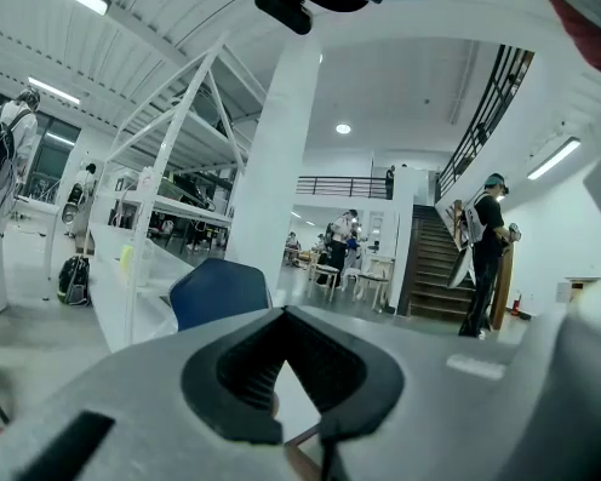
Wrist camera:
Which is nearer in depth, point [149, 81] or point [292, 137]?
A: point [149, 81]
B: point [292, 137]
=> B: point [292, 137]
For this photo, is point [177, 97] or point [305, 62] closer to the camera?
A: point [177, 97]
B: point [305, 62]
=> A: point [177, 97]
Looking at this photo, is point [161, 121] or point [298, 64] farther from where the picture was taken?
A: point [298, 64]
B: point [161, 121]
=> A: point [298, 64]
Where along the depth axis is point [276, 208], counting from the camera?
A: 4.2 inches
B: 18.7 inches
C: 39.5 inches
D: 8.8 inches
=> C: 39.5 inches
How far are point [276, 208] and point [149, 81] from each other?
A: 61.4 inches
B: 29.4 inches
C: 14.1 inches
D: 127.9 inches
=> D: 127.9 inches
